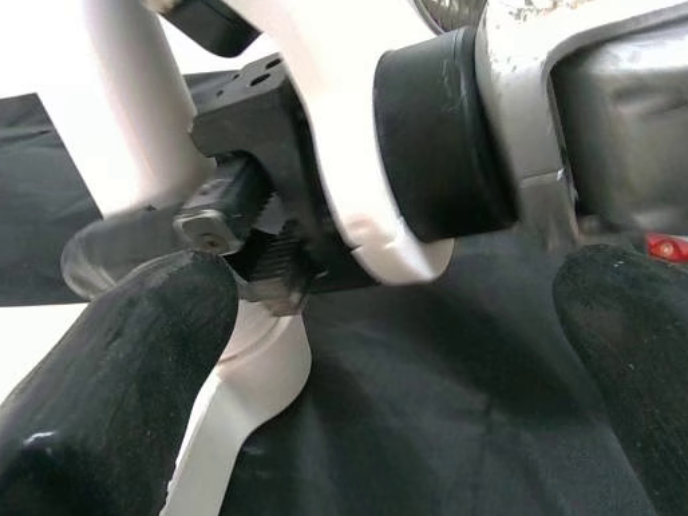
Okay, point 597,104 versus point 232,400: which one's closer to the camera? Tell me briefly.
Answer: Depth-wise, of point 597,104 and point 232,400, the nearer is point 597,104.
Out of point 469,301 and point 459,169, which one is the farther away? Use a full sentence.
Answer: Of point 469,301 and point 459,169, the camera is farther from point 469,301.
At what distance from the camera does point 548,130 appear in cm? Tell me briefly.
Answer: Judging by eye, point 548,130 is 8.8 centimeters from the camera.
